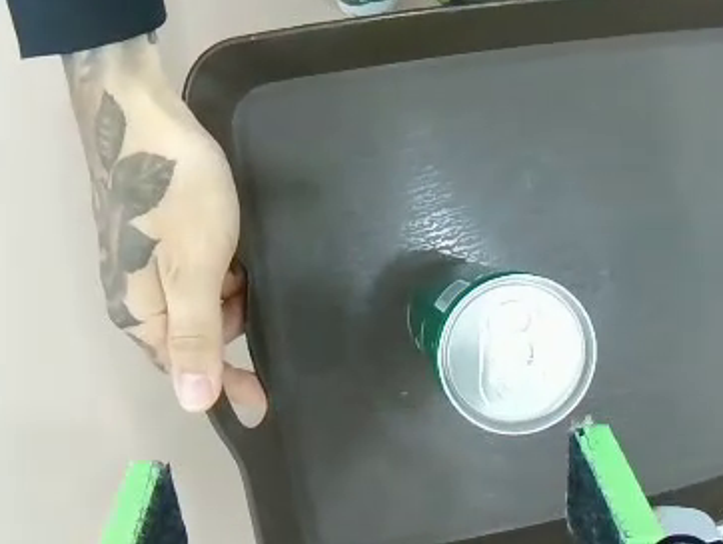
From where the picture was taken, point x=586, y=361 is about 22.5 cm away.
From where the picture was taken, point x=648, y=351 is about 36.9 cm away.
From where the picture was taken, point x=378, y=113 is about 36.2 cm away.
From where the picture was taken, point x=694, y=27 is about 35.5 cm away.
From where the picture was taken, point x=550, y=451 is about 37.3 cm away.
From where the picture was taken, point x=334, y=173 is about 36.4 cm away.
